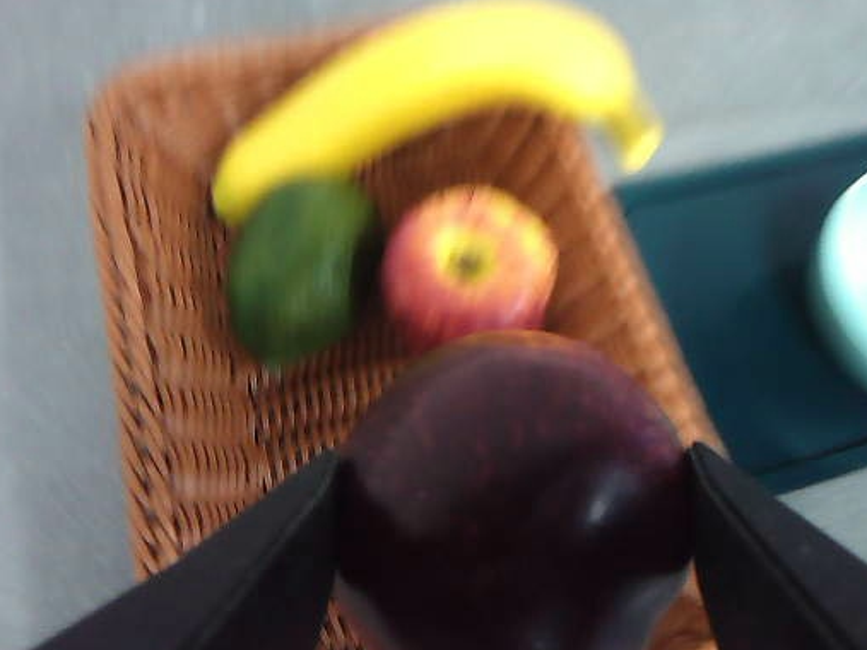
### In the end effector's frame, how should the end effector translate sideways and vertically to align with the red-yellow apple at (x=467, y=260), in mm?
left by 20 mm, down by 25 mm

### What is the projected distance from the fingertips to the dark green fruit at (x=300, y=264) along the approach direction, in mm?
roughly 180 mm

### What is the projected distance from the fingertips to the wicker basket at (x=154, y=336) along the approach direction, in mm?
roughly 160 mm

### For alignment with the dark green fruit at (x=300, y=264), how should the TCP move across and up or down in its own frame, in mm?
left by 85 mm, down by 28 mm

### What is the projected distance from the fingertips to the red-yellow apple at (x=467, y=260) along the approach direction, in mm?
roughly 175 mm

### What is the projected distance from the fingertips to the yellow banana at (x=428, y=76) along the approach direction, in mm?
roughly 225 mm

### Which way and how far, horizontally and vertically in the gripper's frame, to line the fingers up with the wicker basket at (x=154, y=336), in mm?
left by 136 mm, down by 49 mm

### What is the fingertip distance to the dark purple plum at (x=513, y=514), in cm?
roughly 2.5 cm

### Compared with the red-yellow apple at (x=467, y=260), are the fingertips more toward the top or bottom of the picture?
bottom

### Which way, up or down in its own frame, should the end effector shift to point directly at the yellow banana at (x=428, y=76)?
up

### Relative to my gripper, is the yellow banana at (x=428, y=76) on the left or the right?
left

